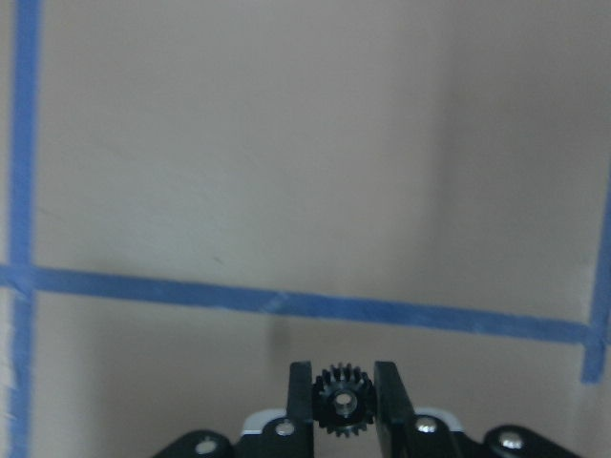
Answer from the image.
Prompt: What's the camera depth reading for the spot at pixel (561, 139) (centimetres)? No need to be exact. Leave out the unit.
Response: 18

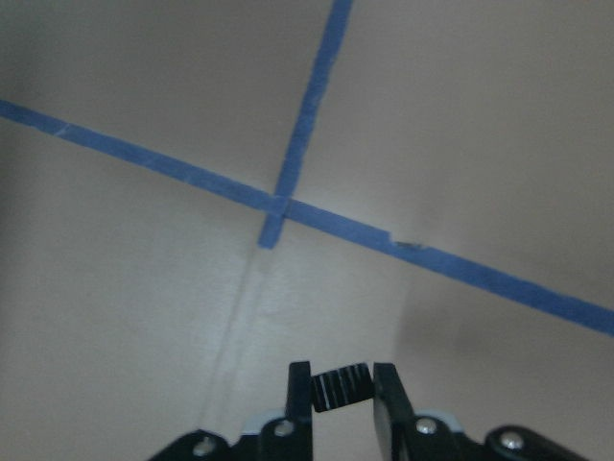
Prompt: What's the camera depth reading for the spot at pixel (81, 33) (centimetres)? No need to be exact. Leave out the unit.
Response: 25

